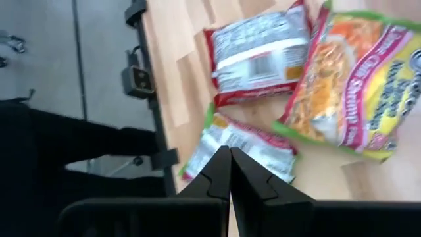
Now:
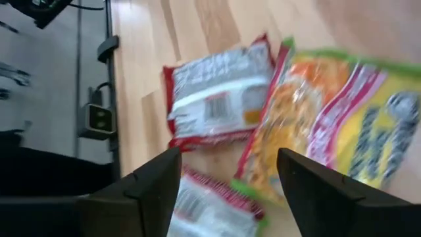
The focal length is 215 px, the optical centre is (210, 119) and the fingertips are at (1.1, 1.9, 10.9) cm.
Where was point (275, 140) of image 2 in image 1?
[316, 89]
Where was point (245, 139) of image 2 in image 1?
[285, 91]
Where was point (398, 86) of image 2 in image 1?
out of view
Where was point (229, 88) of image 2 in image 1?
[272, 48]
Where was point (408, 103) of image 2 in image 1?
out of view
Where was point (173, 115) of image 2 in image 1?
[216, 73]
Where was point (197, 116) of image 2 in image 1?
[242, 73]
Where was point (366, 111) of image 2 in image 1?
[391, 65]
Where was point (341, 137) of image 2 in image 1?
[370, 86]
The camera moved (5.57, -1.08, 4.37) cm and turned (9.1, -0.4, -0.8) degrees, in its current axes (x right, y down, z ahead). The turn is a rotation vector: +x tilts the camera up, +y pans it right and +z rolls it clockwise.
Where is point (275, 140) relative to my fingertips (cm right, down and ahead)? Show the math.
Same point in image 1: (316, 89)
Lens distortion: small
Without the rotation = (316, 89) rotated by (-9.1, 0.4, 0.8) degrees = (317, 125)
Shift in x = 317 - 275 = 42 px
Pixels from centre = 317 - 210 = 107 px
Depth = (focal length × move right - pixels from centre × move ahead) / shift = (215 × 5.57 - 107 × 4.37) / 42 = (1197.55 - 467.59) / 42 = 729.96 / 42 = 17.4 cm
Right of the camera = (x - centre x) × depth / focal length = (275 - 210) × 17.4 / 215 = 5.3 cm
Down from the camera = (y - centre y) × depth / focal length = (140 - 119) × 17.4 / 215 = 1.7 cm
From the fingertips = (right, down, depth) - fingertips = (5.3, 1.7, 17.4) - (1.1, 1.9, 10.9) = (4.2, -0.2, 6.5) cm
If I closed now, would that point be between the fingertips? no
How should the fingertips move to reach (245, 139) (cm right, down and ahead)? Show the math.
Same point in image 1: (285, 91)
Lens distortion: small
Without the rotation = (285, 91) rotated by (-9.1, 0.4, 0.8) degrees = (286, 126)
Shift in x = 286 - 245 = 41 px
Pixels from centre = 286 - 210 = 76 px
Depth = (focal length × move right - pixels from centre × move ahead) / shift = (215 × 5.57 - 76 × 4.37) / 41 = (1197.55 - 332.12) / 41 = 865.43 / 41 = 21.1 cm
Right of the camera = (x - centre x) × depth / focal length = (245 - 210) × 21.1 / 215 = 3.4 cm
Down from the camera = (y - centre y) × depth / focal length = (139 - 119) × 21.1 / 215 = 2.0 cm
From the fingertips = (right, down, depth) - fingertips = (3.4, 2.0, 21.1) - (1.1, 1.9, 10.9) = (2.3, 0.1, 10.2) cm
If I closed now, would that point be between the fingertips? no
